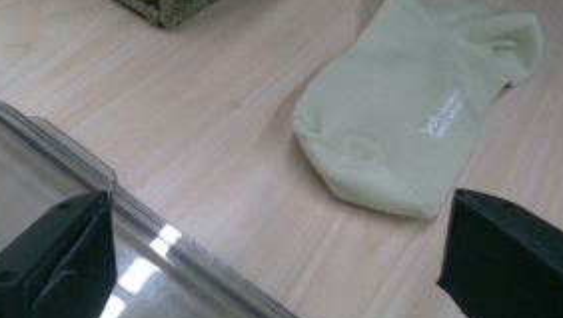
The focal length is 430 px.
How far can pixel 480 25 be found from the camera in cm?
26.6

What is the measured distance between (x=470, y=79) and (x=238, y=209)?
0.504 ft

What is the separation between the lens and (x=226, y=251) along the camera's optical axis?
0.488 ft

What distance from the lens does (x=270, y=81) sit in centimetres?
20.6

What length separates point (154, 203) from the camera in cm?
15.2

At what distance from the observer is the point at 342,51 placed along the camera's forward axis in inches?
9.08

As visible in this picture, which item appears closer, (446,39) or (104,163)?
(104,163)

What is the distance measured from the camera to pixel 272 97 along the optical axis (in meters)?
0.20

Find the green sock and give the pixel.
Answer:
(414, 117)

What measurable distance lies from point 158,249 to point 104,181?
0.106ft

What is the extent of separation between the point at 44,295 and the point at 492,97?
23.4cm

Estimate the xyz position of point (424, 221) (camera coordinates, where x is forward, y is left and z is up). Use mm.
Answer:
(179, -57, -25)

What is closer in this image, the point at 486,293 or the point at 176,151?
the point at 486,293

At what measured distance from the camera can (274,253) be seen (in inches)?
6.03

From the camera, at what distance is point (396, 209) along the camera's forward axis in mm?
173

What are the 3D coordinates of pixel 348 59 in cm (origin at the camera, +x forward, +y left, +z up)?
(22.4, -3.3, 5.0)

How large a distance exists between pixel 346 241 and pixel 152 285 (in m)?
0.07

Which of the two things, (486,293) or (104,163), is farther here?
(104,163)
